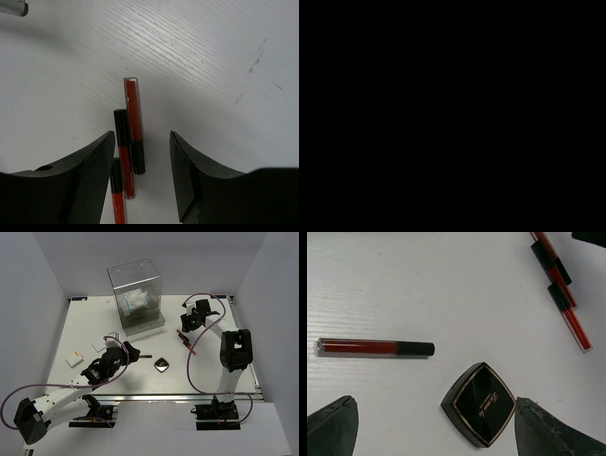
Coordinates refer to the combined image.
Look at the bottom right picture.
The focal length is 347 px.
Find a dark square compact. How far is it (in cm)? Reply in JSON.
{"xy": [478, 404], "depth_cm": 33.5}
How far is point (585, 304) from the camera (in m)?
0.488
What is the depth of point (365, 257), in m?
0.313
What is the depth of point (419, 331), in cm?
33.2
